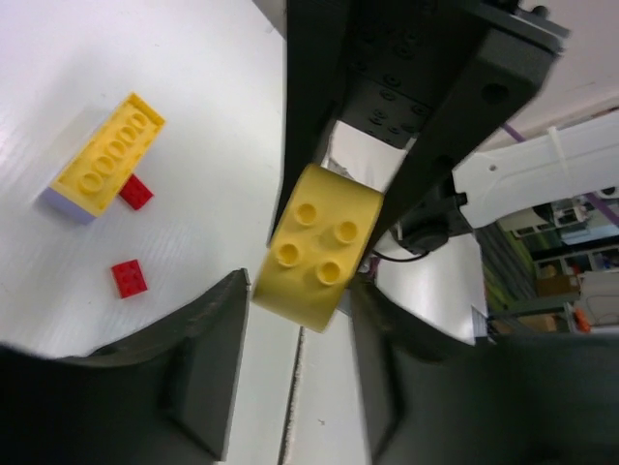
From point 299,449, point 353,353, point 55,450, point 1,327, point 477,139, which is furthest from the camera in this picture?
point 353,353

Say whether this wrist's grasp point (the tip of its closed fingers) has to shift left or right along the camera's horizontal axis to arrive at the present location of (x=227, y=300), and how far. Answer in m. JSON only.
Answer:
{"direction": "left", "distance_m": 0.020}

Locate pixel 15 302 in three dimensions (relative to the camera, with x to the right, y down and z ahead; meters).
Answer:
(-0.170, 0.040, 0.215)

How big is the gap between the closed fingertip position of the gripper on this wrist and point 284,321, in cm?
23.9

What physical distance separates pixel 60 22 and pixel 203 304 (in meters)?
0.293

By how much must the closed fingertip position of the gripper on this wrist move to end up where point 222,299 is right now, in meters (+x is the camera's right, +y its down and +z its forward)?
(-0.020, 0.001, -0.039)

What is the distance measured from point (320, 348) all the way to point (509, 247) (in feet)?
16.394

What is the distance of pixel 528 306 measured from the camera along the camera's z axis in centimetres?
300.5

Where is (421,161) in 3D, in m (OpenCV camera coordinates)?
(0.041, -0.027, 0.143)

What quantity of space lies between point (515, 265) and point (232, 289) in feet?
17.426

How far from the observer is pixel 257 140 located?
1.379 feet

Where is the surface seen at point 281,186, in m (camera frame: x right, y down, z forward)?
(-0.014, -0.021, 0.168)

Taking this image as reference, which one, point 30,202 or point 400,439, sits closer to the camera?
point 400,439

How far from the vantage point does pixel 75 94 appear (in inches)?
10.81

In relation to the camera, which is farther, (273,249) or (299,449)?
(299,449)

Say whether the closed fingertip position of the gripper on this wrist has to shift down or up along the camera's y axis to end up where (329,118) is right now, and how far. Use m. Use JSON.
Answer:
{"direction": "up", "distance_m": 0.065}

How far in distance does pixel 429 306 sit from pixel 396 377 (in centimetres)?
61.9

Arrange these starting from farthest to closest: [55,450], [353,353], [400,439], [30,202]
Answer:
1. [353,353]
2. [30,202]
3. [400,439]
4. [55,450]

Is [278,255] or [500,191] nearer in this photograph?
[278,255]

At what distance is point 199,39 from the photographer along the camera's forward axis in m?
0.392

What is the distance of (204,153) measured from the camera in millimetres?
356

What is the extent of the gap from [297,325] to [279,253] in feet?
0.878

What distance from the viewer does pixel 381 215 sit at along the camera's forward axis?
16.0cm

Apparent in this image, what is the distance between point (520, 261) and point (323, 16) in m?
5.683

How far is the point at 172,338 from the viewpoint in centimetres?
8.2

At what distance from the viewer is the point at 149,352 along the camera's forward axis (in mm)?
72

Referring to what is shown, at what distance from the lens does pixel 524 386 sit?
3.3cm
